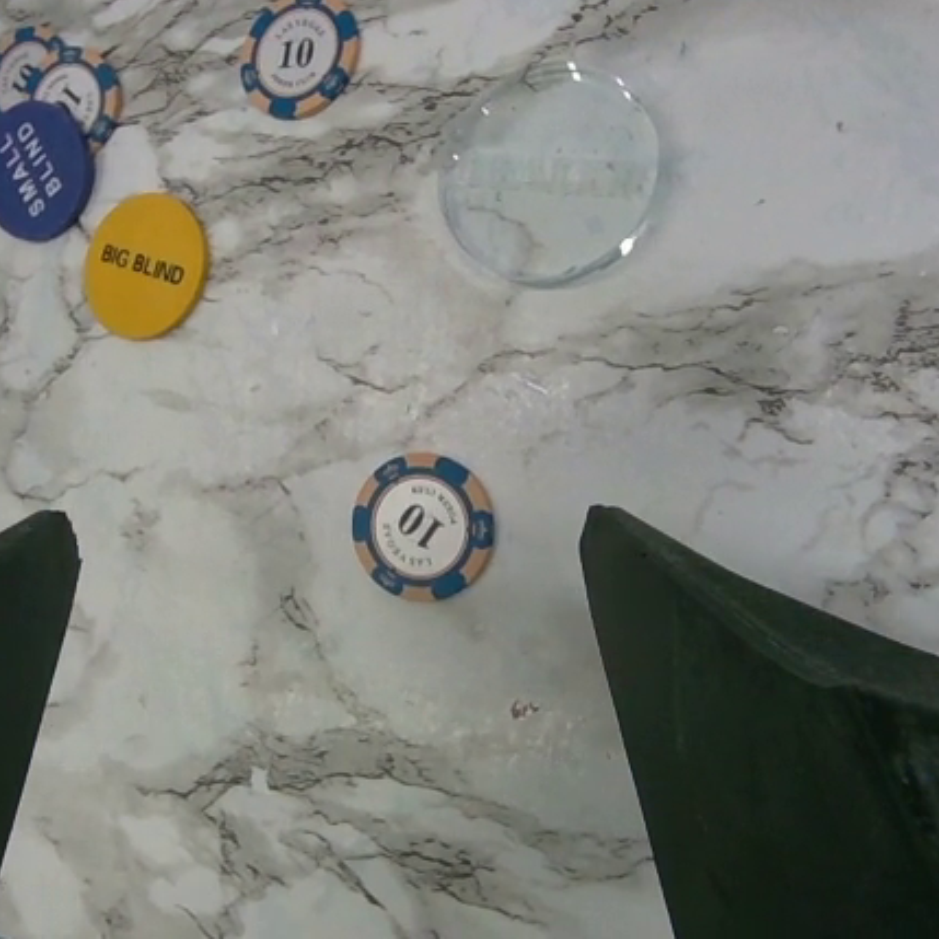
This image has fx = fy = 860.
[request] Work out how far left or right the chip at [423, 513] is from the claw.
[reply] Right by 2.3cm.
[request] What lateral correction lines the TCP up with the yellow disc at [149, 259]?
[reply] Left by 6.1cm.
[request] How far to the left or right of where the gripper is pointing is the blue disc at [38, 163]?
[reply] Left by 10.5cm.
[request] Where along the depth axis is the blue disc at [38, 163], counting from the camera?
[reply] 29.5cm.
